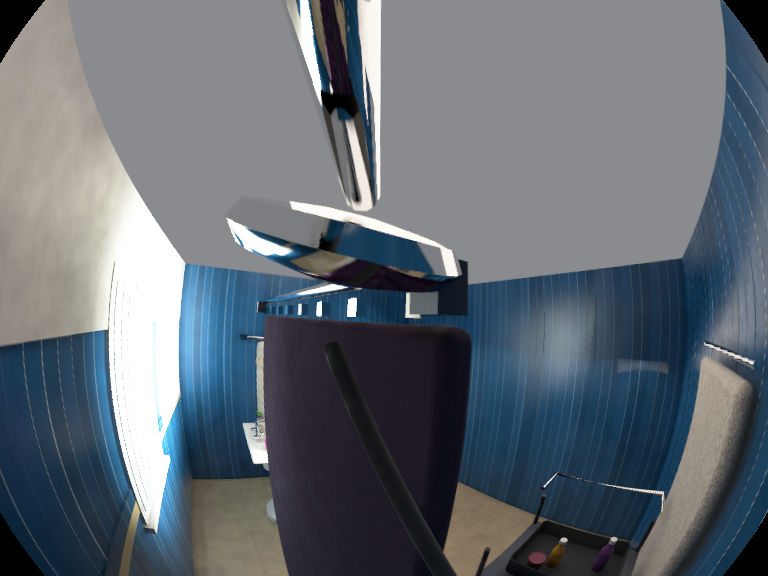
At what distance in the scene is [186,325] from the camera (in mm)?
2347

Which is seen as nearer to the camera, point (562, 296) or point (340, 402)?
point (340, 402)

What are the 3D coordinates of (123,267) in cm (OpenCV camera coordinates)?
(-112.1, -8.8, 76.3)

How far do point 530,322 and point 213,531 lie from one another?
12.286 ft

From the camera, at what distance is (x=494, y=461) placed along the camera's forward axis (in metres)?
2.434

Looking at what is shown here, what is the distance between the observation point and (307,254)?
12.8 cm

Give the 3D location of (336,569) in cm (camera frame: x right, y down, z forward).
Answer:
(-11.8, 69.7, 39.2)

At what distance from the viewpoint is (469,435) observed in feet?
9.199

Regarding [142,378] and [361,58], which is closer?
[361,58]

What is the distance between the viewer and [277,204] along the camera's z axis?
0.452 feet

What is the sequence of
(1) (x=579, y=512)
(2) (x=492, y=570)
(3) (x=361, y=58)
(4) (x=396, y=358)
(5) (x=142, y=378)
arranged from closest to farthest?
(3) (x=361, y=58) → (4) (x=396, y=358) → (2) (x=492, y=570) → (5) (x=142, y=378) → (1) (x=579, y=512)

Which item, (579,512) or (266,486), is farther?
(266,486)

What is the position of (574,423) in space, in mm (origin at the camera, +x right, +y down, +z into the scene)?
(1763, 1254, 1817)

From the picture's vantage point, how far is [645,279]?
1.464m

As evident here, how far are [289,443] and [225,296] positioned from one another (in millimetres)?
2474

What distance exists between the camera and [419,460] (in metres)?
0.251

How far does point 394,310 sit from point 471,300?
4.031 ft

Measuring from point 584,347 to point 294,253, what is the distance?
2613 millimetres

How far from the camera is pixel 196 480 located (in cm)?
205.8

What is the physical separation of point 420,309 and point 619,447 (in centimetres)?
268.5

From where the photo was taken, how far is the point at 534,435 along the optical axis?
2131 mm

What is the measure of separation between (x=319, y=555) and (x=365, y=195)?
0.905m

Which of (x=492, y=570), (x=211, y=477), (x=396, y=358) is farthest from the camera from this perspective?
(x=211, y=477)
